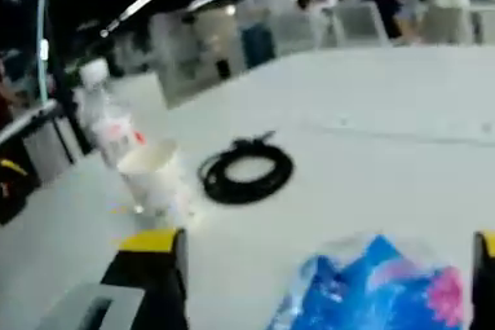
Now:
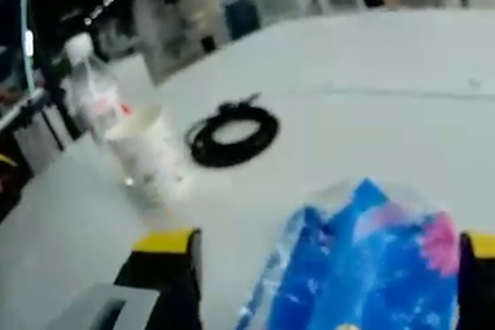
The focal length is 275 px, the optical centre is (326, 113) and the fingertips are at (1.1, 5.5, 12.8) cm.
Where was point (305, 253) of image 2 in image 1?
[316, 299]
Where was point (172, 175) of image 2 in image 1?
[184, 210]
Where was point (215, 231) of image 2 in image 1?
[227, 268]
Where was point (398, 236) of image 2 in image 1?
[408, 287]
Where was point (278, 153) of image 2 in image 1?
[292, 195]
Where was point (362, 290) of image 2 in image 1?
out of view
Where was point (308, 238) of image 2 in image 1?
[319, 286]
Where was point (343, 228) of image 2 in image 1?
[355, 279]
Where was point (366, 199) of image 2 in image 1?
[379, 254]
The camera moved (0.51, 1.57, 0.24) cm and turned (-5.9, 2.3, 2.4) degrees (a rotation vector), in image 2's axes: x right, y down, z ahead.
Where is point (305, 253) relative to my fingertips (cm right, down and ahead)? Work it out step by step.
In image 1: (316, 299)
Lens distortion: too large to triangulate
Depth by eye ≈ 14.9 cm
Right of the camera ≈ -1.3 cm
Down from the camera ≈ 8.3 cm
From the fingertips = (right, down, depth) - fingertips = (-1.3, 8.3, 14.9) - (1.1, 5.5, 12.8) = (-2.4, 2.8, 2.1) cm
Between the fingers? no
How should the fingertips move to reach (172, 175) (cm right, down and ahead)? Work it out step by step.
In image 1: (184, 210)
Lens distortion: too large to triangulate
Depth by eye ≈ 21.2 cm
Right of the camera ≈ -13.7 cm
Down from the camera ≈ 5.5 cm
From the fingertips = (right, down, depth) - fingertips = (-13.7, 5.5, 21.2) - (1.1, 5.5, 12.8) = (-14.8, 0.0, 8.4) cm
Between the fingers? no
